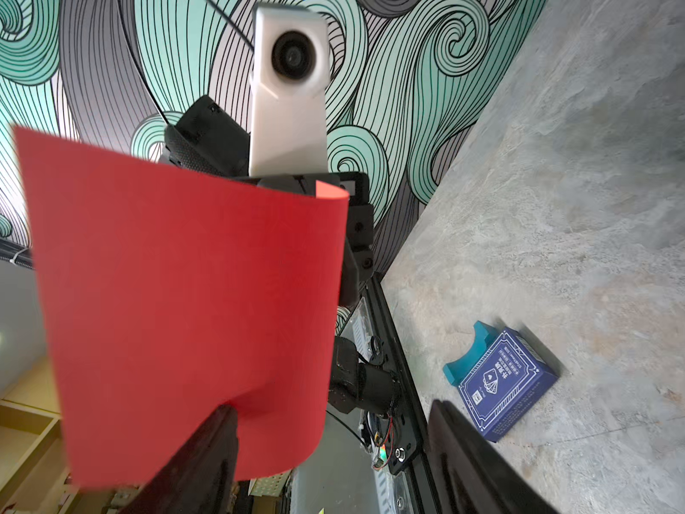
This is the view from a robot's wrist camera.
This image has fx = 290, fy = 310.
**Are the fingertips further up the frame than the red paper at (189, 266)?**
No.

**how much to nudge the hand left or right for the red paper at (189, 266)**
Left by 37 millimeters.

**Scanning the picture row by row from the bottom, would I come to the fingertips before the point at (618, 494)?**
No.

